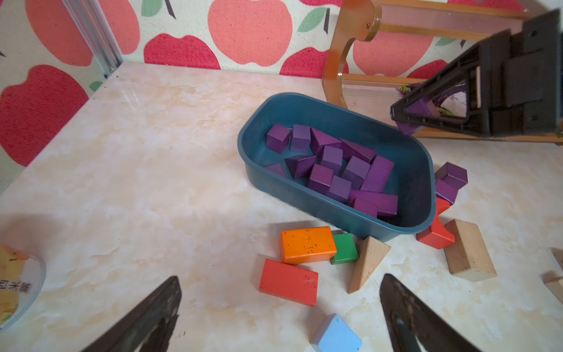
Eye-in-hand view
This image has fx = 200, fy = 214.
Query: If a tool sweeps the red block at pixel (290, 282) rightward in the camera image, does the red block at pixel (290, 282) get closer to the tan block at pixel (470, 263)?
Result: Yes.
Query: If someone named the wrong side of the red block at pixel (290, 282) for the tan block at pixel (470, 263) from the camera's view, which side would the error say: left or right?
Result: Left.
